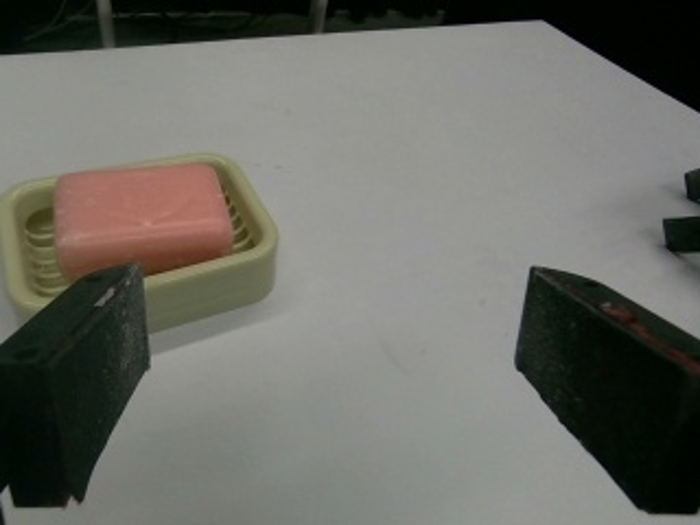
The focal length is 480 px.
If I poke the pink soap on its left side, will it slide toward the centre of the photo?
yes

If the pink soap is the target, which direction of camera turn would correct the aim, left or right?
left

